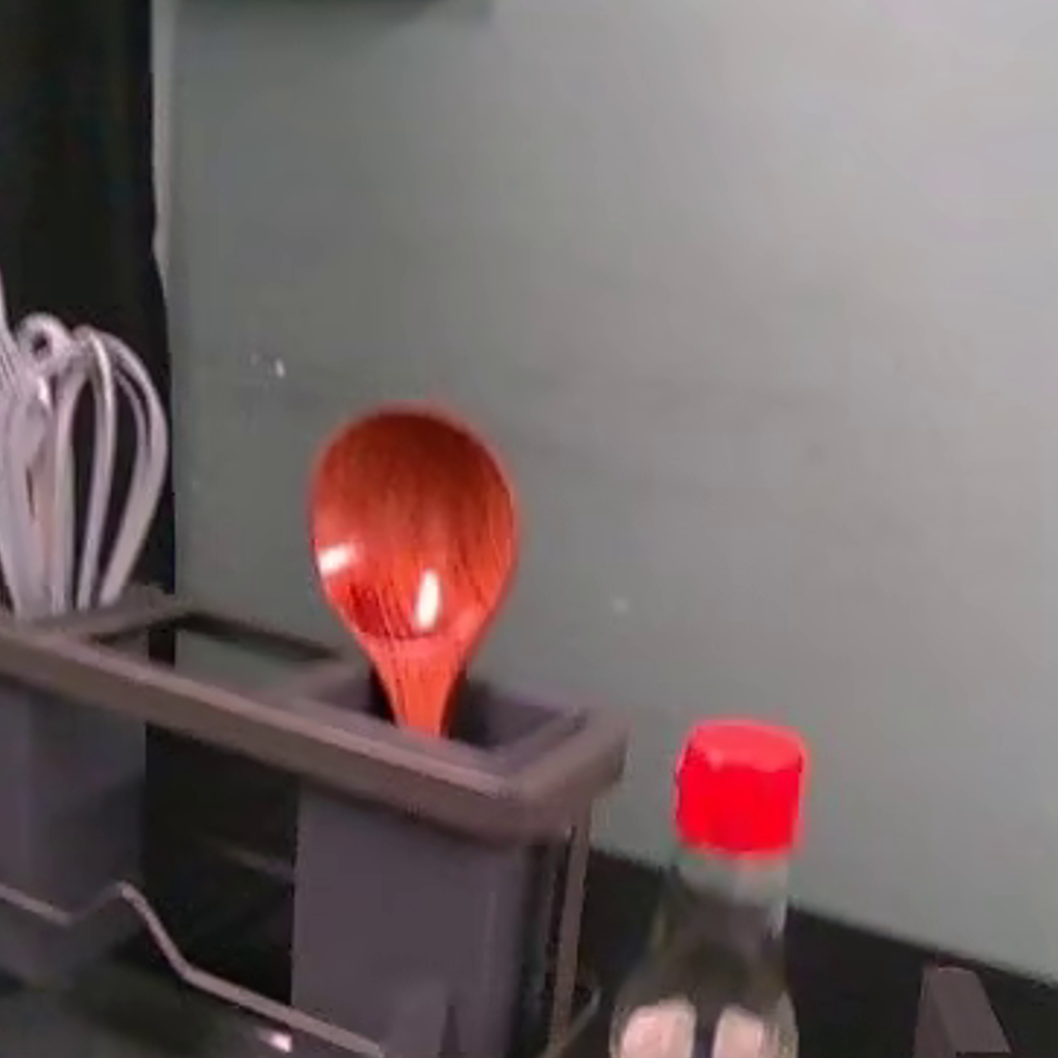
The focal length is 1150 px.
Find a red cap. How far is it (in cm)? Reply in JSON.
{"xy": [744, 767], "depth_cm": 26.0}
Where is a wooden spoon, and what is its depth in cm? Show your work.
Position in the image: (415, 499)
Endpoints: (319, 571), (511, 571)
Size in pixels = 511 - 319 = 192 px
Actual size ≈ 5.4 cm
Depth = focal length · actual size / size in pixels = 1150 · 5.4 / 192 = 32.3 cm
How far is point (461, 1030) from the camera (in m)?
0.290
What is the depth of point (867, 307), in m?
0.771
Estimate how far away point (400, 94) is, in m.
0.859
